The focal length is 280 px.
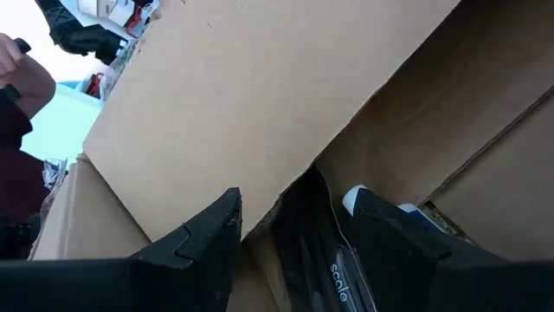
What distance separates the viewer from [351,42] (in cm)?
11.6

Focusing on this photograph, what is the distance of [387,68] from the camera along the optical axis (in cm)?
11.0

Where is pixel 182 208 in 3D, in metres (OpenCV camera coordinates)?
(-0.049, 0.028, 0.149)

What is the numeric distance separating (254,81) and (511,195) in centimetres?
13.0

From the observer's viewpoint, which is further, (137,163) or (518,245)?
(137,163)

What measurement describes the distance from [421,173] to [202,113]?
0.12 meters

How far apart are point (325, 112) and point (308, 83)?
15mm

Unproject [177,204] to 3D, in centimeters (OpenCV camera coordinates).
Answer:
(-5.2, 2.6, 15.0)

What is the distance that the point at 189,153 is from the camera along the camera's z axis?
14.7 cm

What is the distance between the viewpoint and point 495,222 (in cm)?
12.8

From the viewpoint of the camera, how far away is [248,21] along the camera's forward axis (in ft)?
0.43

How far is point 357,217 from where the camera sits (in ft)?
0.31

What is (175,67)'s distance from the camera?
0.486 ft

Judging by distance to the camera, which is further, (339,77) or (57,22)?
(57,22)

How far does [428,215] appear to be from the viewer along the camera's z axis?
5.74 inches

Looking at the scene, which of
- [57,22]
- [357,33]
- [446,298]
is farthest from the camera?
[57,22]

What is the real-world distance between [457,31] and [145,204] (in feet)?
0.68
